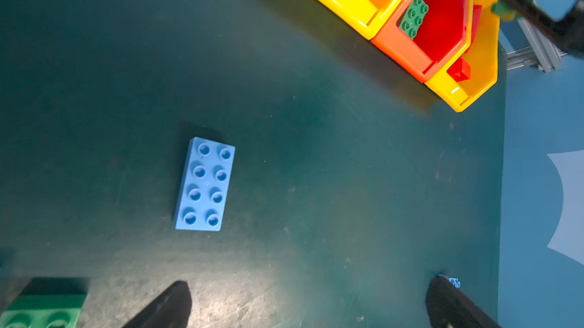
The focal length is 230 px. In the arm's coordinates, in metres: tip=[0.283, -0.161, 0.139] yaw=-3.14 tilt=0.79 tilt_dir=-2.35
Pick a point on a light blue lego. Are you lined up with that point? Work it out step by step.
Light blue lego: pixel (204, 184)
Spot straight below the gripper: (220, 230)
Offset right in the picture ≈ -0.012 m
Offset up in the picture ≈ 0.034 m
Picture right, in the arm's axes = (cos(yaw), sin(yaw)) = (cos(-3.14), sin(-3.14)) = (-1.000, -0.002)
Picture up, in the arm's axes = (-sin(yaw), cos(yaw)) = (0.002, -1.000)
Move = offset right · picture right + offset up · picture up = -0.012 · (-1.000, -0.002) + 0.034 · (0.002, -1.000) = (0.012, -0.034) m
Target = tip + move = (0.283, -0.161) + (0.012, -0.034) = (0.295, -0.195) m
Distance to move = √(0.012² + (-0.034)²) = 0.036 m
Lined up (within 0.02 m)? 0.036 ≥ 0.02, so no
